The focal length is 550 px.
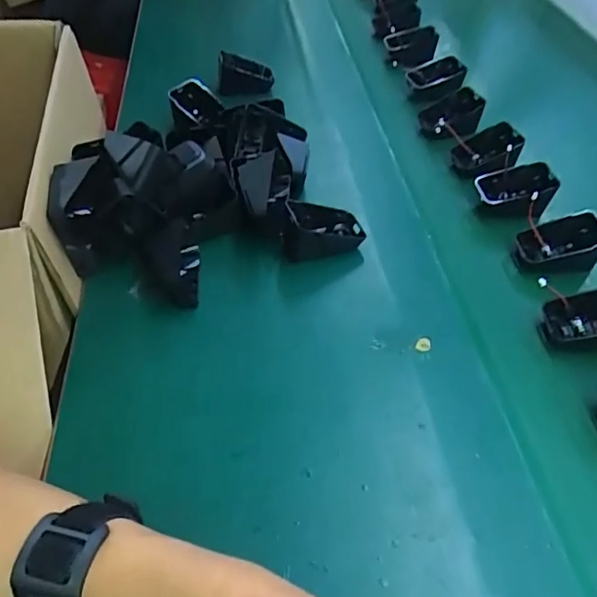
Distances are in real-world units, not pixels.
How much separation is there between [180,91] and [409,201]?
27.1 centimetres

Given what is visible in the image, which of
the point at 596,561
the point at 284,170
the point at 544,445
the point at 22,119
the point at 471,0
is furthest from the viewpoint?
the point at 471,0

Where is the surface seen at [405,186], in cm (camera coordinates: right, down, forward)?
(10.7, -11.3, 55.6)

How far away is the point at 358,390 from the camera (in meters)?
0.382

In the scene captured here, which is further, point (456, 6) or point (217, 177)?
point (456, 6)

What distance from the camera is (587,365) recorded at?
0.400 meters

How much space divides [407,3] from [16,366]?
70.4 centimetres

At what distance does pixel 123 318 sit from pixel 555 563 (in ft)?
1.087

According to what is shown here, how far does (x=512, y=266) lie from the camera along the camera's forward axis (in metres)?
0.493

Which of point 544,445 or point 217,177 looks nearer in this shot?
point 544,445

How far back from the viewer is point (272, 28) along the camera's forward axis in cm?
89.2

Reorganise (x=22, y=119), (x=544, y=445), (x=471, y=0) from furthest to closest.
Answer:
(x=471, y=0)
(x=22, y=119)
(x=544, y=445)

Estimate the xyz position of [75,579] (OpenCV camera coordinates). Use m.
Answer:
(-0.095, 0.121, 0.237)

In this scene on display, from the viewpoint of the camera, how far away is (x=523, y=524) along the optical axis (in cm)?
32.2

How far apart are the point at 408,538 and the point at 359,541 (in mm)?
28

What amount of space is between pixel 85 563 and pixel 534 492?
25.6cm

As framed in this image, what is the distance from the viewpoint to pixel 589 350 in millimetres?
401

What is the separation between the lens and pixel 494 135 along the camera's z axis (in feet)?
1.871

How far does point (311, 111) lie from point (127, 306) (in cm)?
33.9

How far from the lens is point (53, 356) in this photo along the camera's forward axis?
442 mm

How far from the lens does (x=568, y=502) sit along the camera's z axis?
0.336 metres

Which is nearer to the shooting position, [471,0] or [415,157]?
[415,157]

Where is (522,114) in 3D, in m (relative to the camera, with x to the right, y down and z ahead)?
(0.560, -0.462, 1.384)
